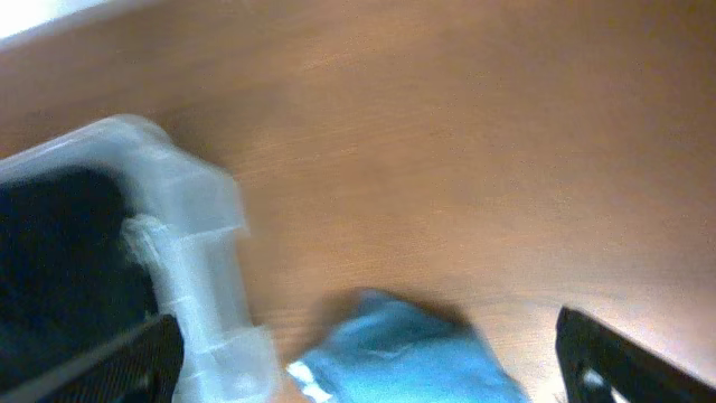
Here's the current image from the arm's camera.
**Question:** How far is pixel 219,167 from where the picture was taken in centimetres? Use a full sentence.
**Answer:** Seen from the camera, pixel 219,167 lies at a depth of 40.3 cm.

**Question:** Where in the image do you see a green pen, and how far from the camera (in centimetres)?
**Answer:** No green pen in view, so I can't say.

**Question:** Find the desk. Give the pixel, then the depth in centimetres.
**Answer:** 449,133, 35.9 cm

